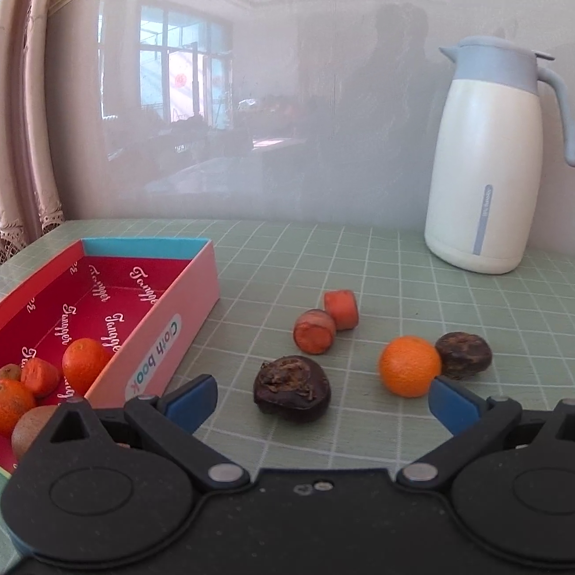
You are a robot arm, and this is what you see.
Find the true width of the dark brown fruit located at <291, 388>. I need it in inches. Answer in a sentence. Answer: A grasp on the dark brown fruit located at <291, 388> requires a jaw opening of about 1.7 in.
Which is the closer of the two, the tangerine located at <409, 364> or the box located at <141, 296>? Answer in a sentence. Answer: Looking at the tangerine located at <409, 364> and the box located at <141, 296>, what sits nearer the lens is the tangerine.
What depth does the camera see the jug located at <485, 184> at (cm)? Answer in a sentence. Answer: Seen from the camera, the jug located at <485, 184> lies at a depth of 29.1 cm.
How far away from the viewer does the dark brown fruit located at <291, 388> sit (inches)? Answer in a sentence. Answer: In camera coordinates, the dark brown fruit located at <291, 388> has a depth of 7.0 in.
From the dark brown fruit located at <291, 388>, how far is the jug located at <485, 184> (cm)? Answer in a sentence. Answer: From the dark brown fruit located at <291, 388> to the jug located at <485, 184> it is 27.1 cm.
